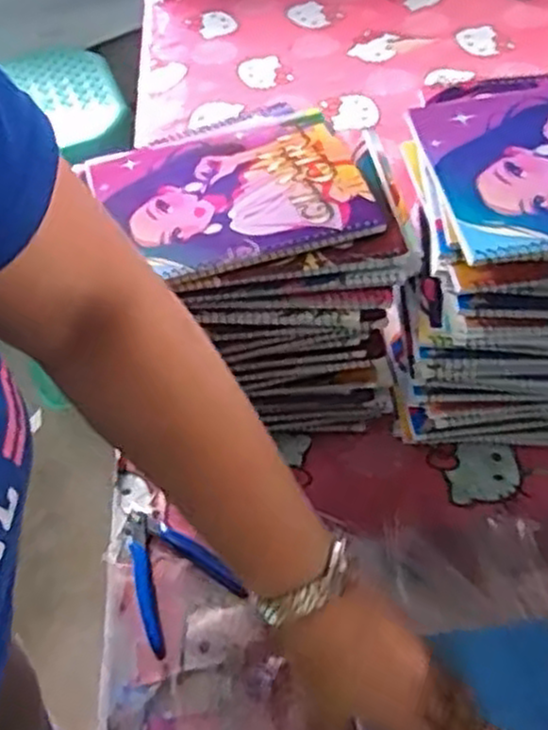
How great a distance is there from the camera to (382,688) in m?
0.456

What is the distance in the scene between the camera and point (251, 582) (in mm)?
452

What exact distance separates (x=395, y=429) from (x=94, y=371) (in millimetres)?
367

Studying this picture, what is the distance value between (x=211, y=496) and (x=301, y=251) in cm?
19.1

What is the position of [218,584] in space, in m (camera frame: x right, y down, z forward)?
(-0.046, 0.172, 0.625)

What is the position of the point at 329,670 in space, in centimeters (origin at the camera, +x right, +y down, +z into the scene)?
(3.1, 17.4, 46.1)

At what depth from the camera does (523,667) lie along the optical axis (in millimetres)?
532

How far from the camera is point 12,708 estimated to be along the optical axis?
2.413 ft

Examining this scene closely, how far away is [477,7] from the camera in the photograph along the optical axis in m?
1.111

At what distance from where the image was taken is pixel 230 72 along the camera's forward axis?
1043mm

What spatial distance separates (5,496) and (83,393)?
10.8 centimetres

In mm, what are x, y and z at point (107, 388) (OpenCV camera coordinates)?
(-91, 11, 405)

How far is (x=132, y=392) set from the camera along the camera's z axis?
15.89 inches

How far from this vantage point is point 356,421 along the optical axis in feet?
2.263

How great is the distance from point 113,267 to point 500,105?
0.999ft

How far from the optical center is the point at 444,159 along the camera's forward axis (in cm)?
49.3

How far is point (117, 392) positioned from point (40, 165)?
5.24 inches

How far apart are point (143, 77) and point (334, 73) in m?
0.276
